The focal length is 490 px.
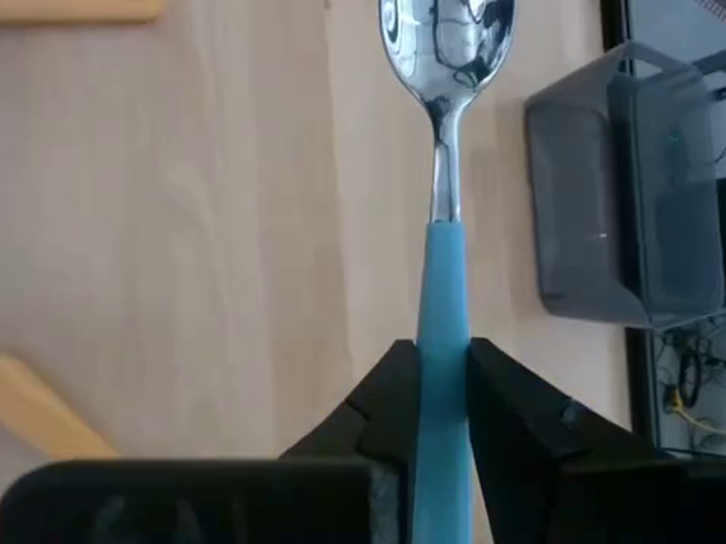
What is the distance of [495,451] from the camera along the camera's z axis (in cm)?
7.9

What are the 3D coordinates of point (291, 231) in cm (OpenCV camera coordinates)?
(-3.7, -2.1, 25.9)

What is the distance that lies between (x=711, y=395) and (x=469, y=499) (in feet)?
9.54

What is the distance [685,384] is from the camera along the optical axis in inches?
87.74

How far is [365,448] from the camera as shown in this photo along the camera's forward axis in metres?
0.06

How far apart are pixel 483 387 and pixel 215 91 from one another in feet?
0.69

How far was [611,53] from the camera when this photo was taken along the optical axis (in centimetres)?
31.9

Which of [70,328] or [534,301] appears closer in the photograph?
[70,328]

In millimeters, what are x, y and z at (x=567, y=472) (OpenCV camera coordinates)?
(23, 23, 54)

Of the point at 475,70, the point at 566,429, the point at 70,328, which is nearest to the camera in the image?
the point at 566,429

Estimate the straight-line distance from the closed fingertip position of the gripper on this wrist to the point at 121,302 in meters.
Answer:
0.16

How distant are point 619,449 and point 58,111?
230 millimetres

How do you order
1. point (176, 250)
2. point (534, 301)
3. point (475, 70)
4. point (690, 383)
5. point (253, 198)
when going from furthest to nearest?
point (690, 383), point (534, 301), point (253, 198), point (176, 250), point (475, 70)

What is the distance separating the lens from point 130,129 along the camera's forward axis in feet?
0.72

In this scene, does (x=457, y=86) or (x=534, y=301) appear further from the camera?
(x=534, y=301)

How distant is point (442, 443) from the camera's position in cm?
9.2

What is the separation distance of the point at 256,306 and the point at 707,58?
120.03 inches

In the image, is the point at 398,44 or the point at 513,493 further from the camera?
the point at 398,44

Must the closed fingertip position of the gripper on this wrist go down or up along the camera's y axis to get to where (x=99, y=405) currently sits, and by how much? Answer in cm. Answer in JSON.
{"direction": "down", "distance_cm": 3.6}

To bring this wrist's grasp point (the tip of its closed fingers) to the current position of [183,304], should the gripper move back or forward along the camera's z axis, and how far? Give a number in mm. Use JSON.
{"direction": "forward", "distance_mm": 120}

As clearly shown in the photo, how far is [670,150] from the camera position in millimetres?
398

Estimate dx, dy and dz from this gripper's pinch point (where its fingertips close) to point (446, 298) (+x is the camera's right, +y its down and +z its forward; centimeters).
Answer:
(0.0, -1.4, -1.1)

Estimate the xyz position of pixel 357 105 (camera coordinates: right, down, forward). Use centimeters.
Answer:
(-0.3, -9.7, 28.7)

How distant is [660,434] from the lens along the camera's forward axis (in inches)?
17.17

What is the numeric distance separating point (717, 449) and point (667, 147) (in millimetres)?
2674

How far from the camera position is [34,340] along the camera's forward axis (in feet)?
0.64
